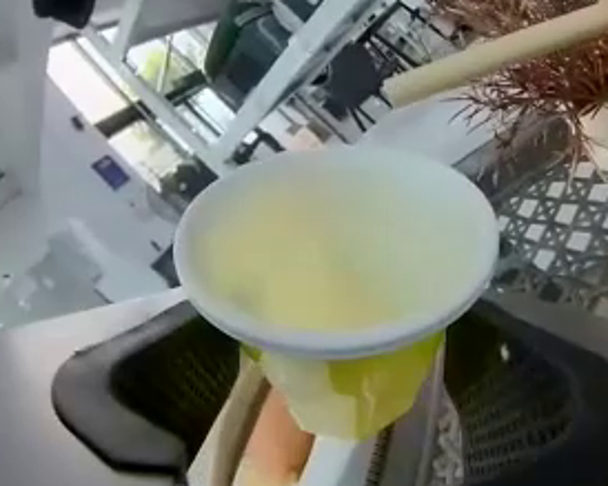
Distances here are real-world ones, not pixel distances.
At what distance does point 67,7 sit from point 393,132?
107.1cm

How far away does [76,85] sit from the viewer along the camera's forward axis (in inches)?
154.55

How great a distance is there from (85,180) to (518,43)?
177.77 inches

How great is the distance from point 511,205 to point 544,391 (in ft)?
1.313

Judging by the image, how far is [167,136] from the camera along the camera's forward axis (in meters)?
4.511

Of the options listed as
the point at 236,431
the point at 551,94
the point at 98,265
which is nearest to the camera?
the point at 551,94

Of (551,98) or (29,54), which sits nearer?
(551,98)

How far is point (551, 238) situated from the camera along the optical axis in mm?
305

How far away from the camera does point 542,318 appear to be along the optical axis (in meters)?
0.067

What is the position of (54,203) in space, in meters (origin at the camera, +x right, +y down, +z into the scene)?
(-2.752, -0.261, 3.355)

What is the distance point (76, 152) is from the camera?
145.93 inches

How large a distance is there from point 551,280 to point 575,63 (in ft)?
0.660

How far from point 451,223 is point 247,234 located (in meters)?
0.050

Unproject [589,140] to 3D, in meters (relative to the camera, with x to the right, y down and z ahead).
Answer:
(0.265, -0.076, 0.239)

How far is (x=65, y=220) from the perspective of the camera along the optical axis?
335.6 centimetres

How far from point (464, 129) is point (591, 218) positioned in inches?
16.77

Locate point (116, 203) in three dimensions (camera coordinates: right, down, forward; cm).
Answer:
(-222.6, -36.2, 381.1)

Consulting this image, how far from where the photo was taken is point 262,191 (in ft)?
0.302

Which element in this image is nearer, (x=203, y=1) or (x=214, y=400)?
(x=214, y=400)

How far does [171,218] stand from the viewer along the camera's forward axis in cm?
413.7

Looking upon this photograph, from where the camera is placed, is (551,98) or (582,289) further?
(582,289)

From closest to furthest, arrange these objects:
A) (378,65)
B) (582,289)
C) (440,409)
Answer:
(582,289), (440,409), (378,65)

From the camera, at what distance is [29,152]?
2.896m
